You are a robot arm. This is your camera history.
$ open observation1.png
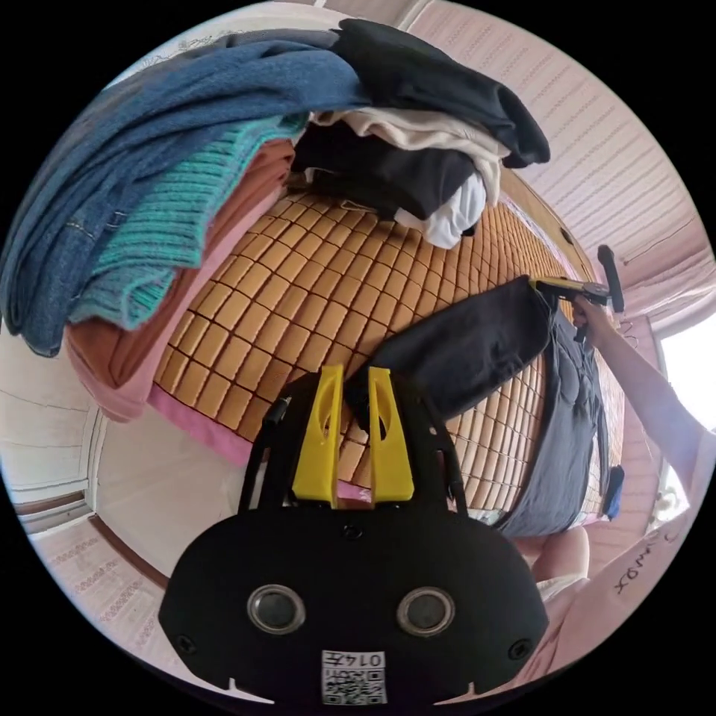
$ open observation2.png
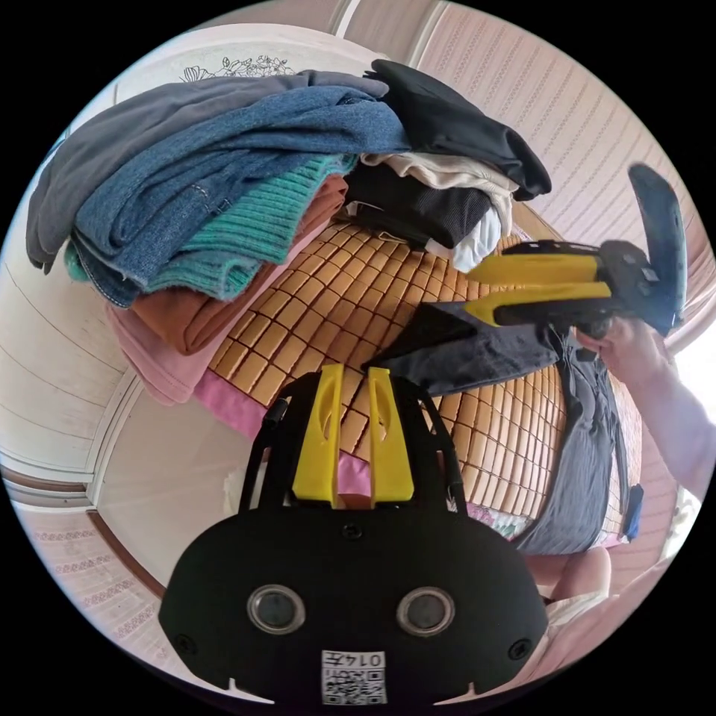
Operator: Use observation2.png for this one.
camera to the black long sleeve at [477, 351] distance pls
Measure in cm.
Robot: 26.4 cm
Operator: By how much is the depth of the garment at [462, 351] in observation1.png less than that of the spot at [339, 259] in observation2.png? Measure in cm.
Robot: 4.2 cm
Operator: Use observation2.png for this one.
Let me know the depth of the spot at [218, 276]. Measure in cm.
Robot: 11.0 cm
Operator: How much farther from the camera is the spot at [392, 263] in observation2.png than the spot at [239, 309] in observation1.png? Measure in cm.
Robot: 12.2 cm
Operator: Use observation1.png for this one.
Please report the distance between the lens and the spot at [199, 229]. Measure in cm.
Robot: 8.7 cm
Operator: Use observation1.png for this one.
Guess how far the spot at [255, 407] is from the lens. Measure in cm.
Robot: 17.9 cm
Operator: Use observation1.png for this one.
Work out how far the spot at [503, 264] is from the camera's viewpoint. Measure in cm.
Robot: 35.7 cm
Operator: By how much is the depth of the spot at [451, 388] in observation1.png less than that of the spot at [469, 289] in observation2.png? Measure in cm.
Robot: 10.5 cm
